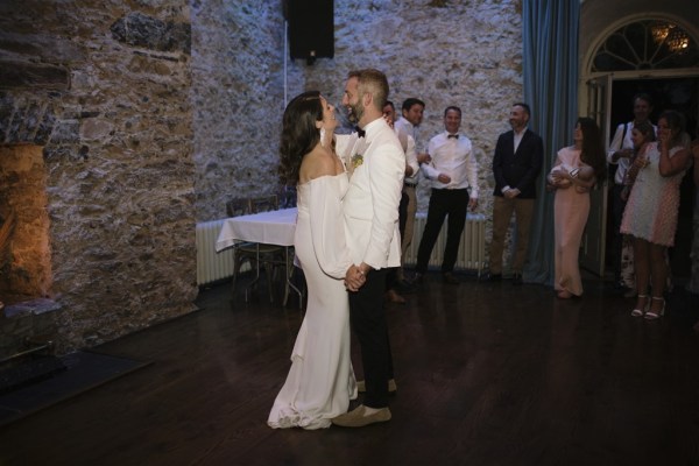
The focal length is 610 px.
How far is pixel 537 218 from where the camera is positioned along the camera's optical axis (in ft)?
21.3

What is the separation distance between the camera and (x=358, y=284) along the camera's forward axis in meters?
2.85

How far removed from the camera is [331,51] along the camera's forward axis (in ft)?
24.2

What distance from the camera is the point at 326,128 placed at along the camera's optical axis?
297 cm

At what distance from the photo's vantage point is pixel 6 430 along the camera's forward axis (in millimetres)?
3078

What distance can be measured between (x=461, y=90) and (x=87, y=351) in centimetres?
480

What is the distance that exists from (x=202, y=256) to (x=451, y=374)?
3.16 metres

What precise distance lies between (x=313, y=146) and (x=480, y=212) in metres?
4.39

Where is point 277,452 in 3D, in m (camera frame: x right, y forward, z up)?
(-0.33, 2.81, -1.02)

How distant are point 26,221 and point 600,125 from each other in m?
5.55

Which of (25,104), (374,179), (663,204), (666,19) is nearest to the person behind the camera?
(374,179)

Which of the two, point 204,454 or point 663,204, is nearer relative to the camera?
point 204,454

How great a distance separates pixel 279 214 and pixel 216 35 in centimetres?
216

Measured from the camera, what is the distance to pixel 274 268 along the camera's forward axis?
6.79 m

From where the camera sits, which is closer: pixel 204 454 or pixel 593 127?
pixel 204 454

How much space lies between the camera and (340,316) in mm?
3025

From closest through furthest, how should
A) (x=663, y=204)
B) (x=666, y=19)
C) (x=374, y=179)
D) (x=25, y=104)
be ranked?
(x=374, y=179) < (x=25, y=104) < (x=663, y=204) < (x=666, y=19)

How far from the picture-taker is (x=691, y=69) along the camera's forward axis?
251 inches

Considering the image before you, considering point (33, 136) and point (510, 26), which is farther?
point (510, 26)

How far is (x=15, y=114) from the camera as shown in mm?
3779

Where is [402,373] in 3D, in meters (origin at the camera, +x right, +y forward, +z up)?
(0.33, 3.82, -0.89)

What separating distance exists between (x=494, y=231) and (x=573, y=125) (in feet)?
4.47

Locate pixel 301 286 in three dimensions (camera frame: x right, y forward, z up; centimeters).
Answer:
(-48, 602, -53)
